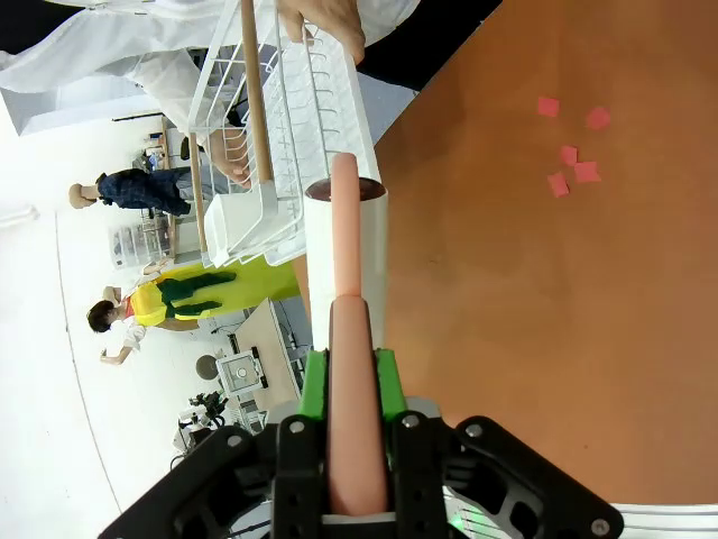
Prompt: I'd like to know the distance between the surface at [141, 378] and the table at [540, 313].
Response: 5596 millimetres

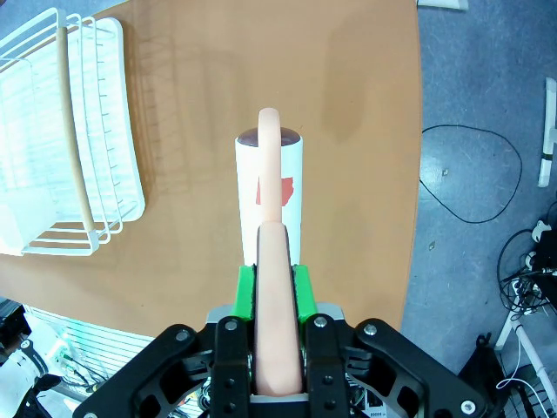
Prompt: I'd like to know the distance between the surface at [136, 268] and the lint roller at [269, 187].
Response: 439 millimetres

